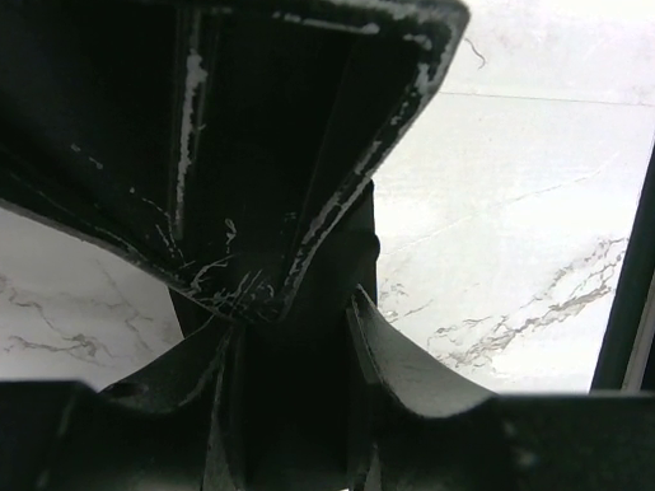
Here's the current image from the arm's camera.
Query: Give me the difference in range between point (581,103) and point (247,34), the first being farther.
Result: Around 118 millimeters.
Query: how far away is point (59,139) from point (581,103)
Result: Around 168 millimeters.
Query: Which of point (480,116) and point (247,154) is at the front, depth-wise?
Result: Point (247,154).
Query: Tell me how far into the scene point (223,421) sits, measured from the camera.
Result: Around 77 millimeters.
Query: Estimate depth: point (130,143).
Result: Around 65 millimeters.
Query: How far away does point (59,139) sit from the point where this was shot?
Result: Around 63 millimeters.
